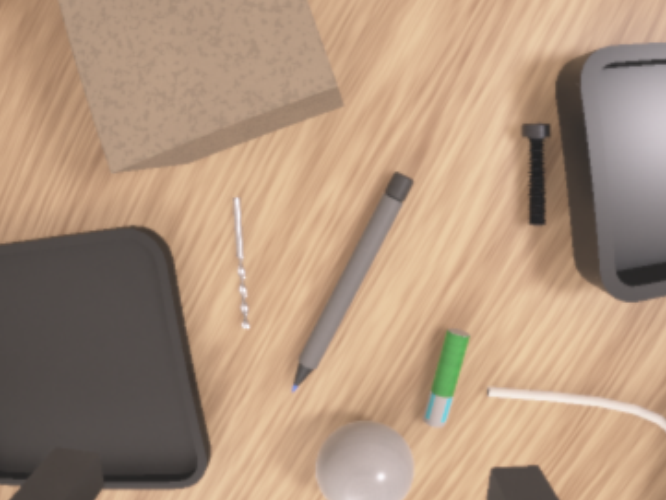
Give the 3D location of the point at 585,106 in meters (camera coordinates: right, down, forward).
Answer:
(0.095, -0.054, 0.207)

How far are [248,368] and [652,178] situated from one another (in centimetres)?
20.0

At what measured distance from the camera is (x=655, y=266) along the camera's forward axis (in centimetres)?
24.0

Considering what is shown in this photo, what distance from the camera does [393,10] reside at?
23.4cm

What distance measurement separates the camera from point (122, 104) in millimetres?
162

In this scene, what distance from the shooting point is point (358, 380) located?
26.2cm

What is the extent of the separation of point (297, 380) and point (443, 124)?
4.96 inches

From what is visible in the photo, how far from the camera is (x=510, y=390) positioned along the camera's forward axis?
0.256 m

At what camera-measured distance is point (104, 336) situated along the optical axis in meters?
0.260

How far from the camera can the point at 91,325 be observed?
0.852 ft

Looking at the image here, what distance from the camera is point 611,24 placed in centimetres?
23.0

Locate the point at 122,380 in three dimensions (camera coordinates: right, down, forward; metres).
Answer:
(-0.099, 0.061, 0.264)

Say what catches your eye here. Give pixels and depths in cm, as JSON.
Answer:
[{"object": "ball", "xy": [364, 469], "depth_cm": 22.6}, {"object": "tray", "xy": [69, 357], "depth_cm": 26.3}, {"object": "bolt", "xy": [537, 170], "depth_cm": 23.4}, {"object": "pen", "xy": [353, 275], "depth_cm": 24.4}, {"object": "battery", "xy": [445, 377], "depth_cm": 24.9}]

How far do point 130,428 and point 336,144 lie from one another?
0.541 feet
